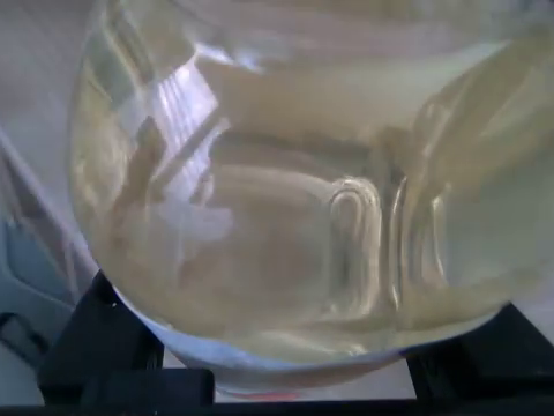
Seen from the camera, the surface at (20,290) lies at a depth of 95 cm.
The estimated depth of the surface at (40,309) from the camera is 95 cm.
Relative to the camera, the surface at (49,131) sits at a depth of 48 cm.
